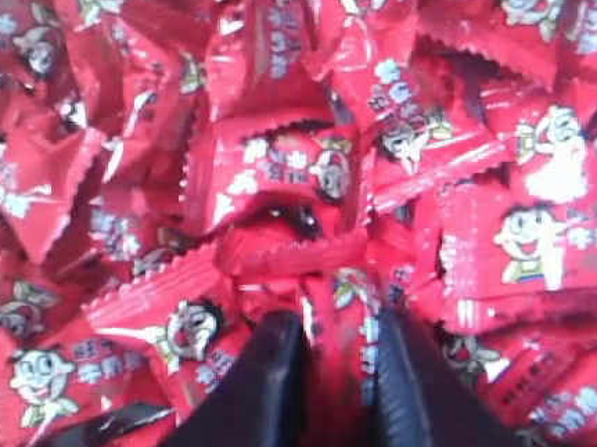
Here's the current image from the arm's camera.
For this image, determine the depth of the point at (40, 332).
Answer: Around 15.2 cm
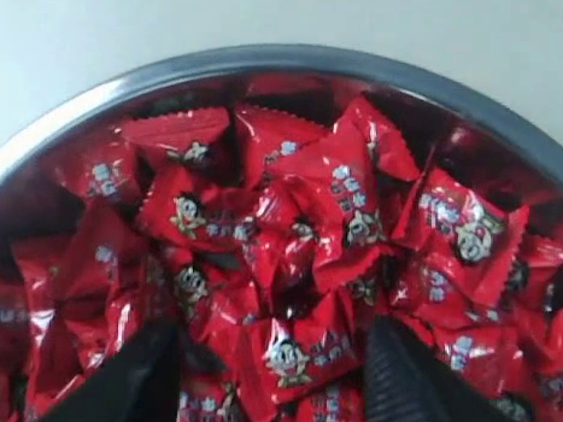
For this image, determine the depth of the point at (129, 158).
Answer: Around 17.8 cm
